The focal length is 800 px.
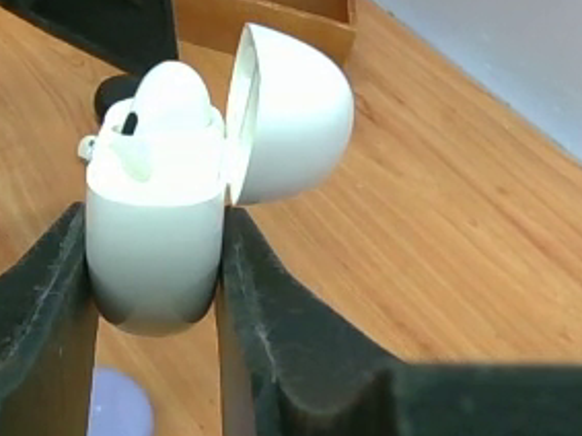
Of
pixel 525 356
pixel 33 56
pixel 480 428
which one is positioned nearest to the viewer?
pixel 480 428

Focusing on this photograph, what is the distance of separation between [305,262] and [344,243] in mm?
34

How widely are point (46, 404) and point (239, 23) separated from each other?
1.695 feet

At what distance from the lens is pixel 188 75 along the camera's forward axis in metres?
0.12

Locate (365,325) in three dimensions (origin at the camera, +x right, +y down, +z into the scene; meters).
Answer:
(0.038, 0.056, 0.445)

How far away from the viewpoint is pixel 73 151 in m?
0.47

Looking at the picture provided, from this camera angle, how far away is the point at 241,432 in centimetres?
8.3

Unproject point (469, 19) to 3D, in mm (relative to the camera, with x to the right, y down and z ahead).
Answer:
(157, -177, 716)

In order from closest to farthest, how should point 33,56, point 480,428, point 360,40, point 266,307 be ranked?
point 480,428 < point 266,307 < point 33,56 < point 360,40

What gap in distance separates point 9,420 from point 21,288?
31mm

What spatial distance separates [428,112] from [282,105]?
537 mm

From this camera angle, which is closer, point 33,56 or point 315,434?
point 315,434

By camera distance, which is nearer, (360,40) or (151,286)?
(151,286)

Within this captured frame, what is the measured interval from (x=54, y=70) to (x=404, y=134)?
10.02 inches

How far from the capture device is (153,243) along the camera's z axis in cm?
10.9

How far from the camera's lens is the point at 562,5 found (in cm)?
65.3

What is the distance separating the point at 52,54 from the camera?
1.730ft

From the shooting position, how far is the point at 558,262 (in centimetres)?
54.5

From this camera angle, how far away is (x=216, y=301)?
0.13 m

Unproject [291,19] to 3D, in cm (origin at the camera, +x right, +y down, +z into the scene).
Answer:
(0.0, -14.5, 57.9)

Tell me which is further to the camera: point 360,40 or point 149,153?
point 360,40

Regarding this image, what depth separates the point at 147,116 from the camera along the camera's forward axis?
118mm

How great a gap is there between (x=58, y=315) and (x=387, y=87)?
56.5 centimetres
